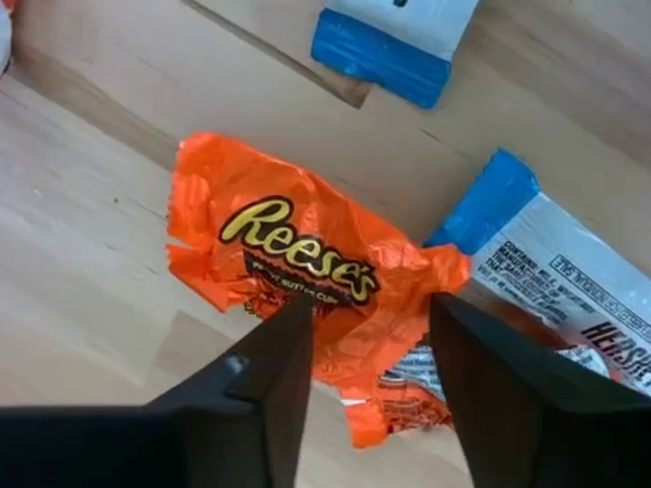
Identify the one closer to the camera: the point at (282, 186) or the point at (90, 373). Answer in a sentence.
Out of the point at (282, 186) and the point at (90, 373), closest to the camera is the point at (282, 186).
what depth is the blue-and-white bar at pixel (587, 312) at
Answer in a sentence.
In this image, the depth of the blue-and-white bar at pixel (587, 312) is roughly 4 in.
Which is the more distant of the point at (568, 376) and the orange candy at pixel (296, 265)? Answer in a sentence.
When the point at (568, 376) and the orange candy at pixel (296, 265) are compared by camera distance, the farther is the orange candy at pixel (296, 265).
Quick one: depth of the point at (608, 305)? Answer in a sentence.
From the viewpoint of this photo, the point at (608, 305) is 4 in away.
Please tell me the depth of the point at (540, 313) as seen from the camera. Answer in a sentence.
By my estimate, the point at (540, 313) is 5 in from the camera.
What's the camera's distance to the point at (292, 339)? Answer in a sentence.
In camera coordinates, the point at (292, 339) has a depth of 3 in.
Need depth of the point at (431, 143) from the camera. Answer in a sentence.
The depth at the point at (431, 143) is 4 in.
